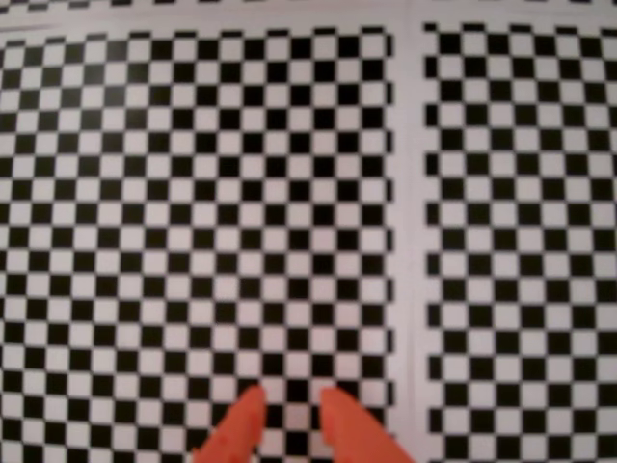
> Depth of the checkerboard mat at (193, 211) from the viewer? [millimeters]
about 94 mm
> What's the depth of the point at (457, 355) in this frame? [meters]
about 0.09 m
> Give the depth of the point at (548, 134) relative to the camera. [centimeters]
about 9 cm
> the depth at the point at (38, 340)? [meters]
about 0.09 m
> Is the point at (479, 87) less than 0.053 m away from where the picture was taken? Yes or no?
no
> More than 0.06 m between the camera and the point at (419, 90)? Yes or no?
yes
